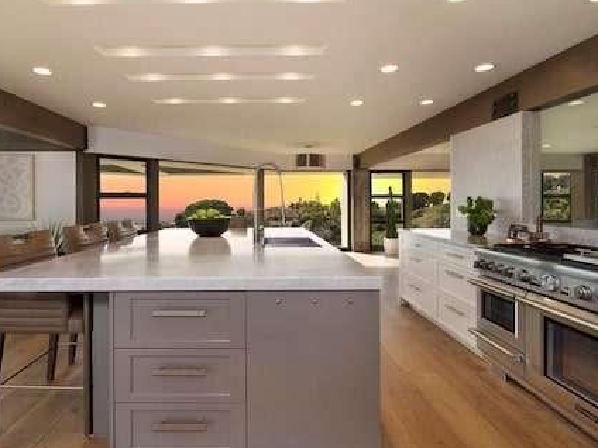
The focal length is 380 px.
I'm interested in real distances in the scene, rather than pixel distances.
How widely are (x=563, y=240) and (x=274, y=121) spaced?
3.45 metres

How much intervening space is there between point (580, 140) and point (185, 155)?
5.30 m

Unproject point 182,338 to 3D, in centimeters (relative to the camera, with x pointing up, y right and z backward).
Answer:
(-47, -48, -151)

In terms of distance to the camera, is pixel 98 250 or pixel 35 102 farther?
pixel 35 102

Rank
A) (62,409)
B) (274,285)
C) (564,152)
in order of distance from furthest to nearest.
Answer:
(564,152) > (62,409) > (274,285)

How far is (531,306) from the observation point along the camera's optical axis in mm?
2405

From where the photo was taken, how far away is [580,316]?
6.80 feet

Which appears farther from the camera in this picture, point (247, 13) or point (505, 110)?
point (505, 110)

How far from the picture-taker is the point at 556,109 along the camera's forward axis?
3.31 meters

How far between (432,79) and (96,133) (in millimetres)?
4449

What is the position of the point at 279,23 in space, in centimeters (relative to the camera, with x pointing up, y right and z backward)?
(124, -13, -229)

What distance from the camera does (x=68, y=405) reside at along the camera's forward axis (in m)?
2.13

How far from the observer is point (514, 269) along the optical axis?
2.53 meters

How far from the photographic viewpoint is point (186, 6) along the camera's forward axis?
202 centimetres

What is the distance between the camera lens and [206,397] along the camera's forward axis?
153 centimetres

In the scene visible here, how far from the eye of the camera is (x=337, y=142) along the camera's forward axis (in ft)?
23.9

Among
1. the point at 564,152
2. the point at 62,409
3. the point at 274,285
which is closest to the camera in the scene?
the point at 274,285

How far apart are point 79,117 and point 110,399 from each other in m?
4.28

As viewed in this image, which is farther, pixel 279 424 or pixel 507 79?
pixel 507 79

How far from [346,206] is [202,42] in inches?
289

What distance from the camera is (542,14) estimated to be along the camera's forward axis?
2373 millimetres

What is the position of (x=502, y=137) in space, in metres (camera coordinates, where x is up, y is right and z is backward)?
(0.81, 1.84, -3.71)

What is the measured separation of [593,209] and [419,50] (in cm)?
168
